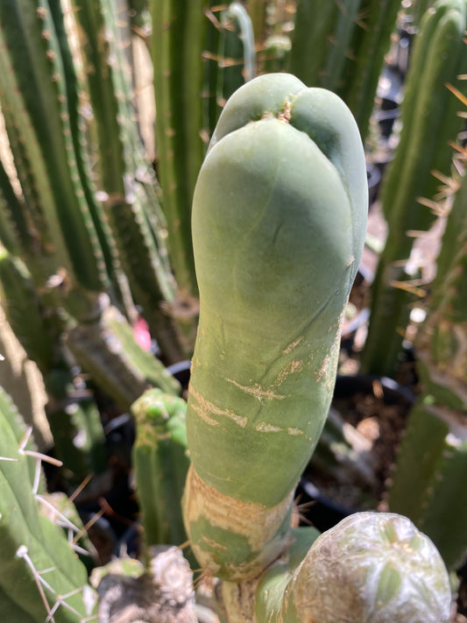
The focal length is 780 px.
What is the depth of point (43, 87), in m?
0.338
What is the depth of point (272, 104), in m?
0.181
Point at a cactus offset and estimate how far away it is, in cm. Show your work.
Position in the image: (161, 464)
Opposite edges: (158, 389), (163, 543)
Size in pixels = √((163 - 158)² + (543 - 389)²) = 154 px
Actual size ≈ 5.8 cm
Depth = focal length × actual size / size in pixels = 780 × 5.8 / 154 = 29.4 cm
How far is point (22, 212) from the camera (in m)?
0.395
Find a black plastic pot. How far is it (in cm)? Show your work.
Position in the image: (307, 487)
Opposite edges: (310, 522), (382, 377)
Size in pixels = √((382 - 310)² + (522 - 377)²) = 162 px
Actual size ≈ 8.6 cm
Depth = focal length × actual size / size in pixels = 780 × 8.6 / 162 = 41.4 cm
